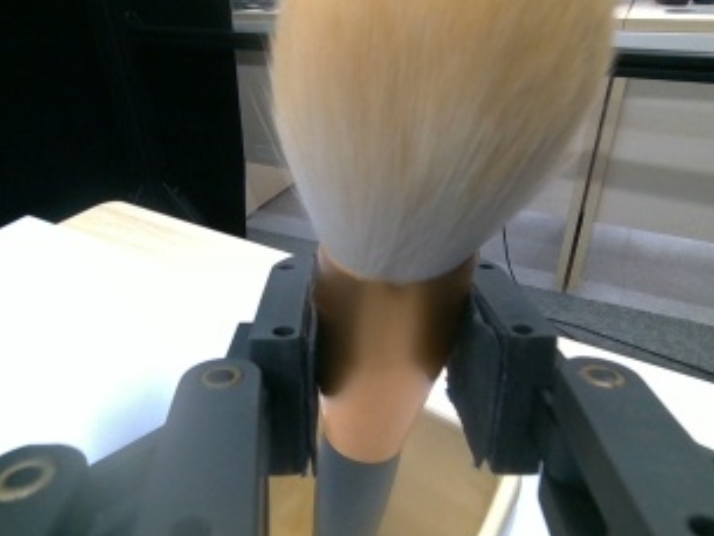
> What distance is point (357,457) from the camera at?
That's 11.7cm.
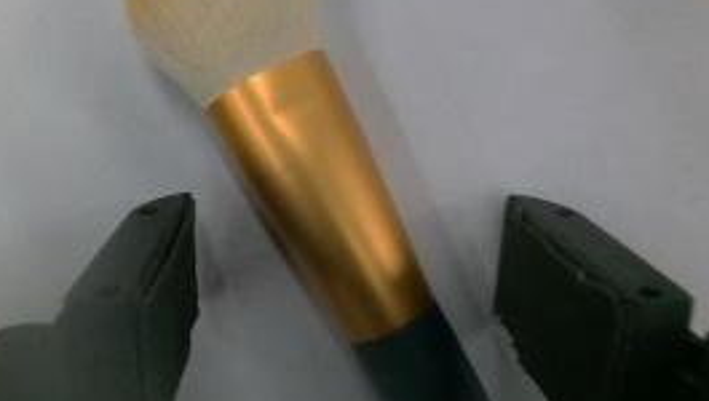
> What distance is point (391,28) from the camera at?
That's 10.7cm.
